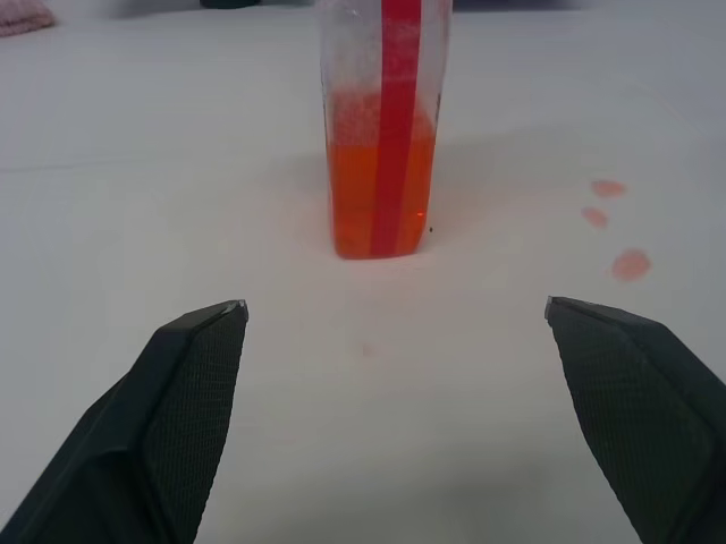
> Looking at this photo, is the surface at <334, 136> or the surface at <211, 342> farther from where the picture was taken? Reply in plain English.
Of the pair the surface at <334, 136> and the surface at <211, 342>, the one farther out is the surface at <334, 136>.
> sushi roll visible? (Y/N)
N.
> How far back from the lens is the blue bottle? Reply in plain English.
I can't find the blue bottle in this picture.
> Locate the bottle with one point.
<380, 126>
